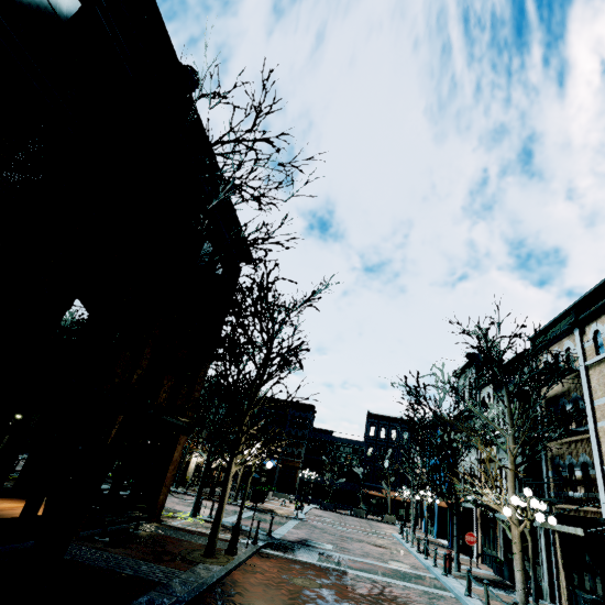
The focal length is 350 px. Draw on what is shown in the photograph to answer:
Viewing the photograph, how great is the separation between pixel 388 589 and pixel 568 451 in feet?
31.9

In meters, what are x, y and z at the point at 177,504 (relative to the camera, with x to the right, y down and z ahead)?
(-7.86, 12.88, 22.96)

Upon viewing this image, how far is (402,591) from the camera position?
40.4ft

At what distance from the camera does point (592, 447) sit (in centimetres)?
1317

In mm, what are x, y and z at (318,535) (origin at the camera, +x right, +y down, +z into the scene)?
(1064, 14223, 21511)

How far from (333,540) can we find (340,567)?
23.6 ft

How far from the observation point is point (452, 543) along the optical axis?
27.2 metres

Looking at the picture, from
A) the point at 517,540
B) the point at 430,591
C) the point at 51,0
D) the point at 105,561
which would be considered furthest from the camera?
the point at 430,591

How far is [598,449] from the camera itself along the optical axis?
12.9m

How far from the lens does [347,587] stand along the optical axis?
37.6 ft

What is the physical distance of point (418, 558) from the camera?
19.3 m

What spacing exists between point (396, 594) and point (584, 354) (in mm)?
12129

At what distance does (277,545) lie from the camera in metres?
16.2

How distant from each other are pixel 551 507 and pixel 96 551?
18.1m

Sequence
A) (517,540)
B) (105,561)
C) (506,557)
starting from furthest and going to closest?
(506,557), (517,540), (105,561)

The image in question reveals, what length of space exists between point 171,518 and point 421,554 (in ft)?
47.8

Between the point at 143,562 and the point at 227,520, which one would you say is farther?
the point at 227,520

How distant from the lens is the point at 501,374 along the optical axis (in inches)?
500

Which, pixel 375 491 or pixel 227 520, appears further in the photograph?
pixel 375 491

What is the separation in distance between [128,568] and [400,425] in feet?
161

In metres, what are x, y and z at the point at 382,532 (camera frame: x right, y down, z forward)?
(6.86, 19.50, 29.46)

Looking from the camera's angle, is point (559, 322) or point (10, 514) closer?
point (10, 514)

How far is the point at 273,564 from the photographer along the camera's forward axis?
12619 mm
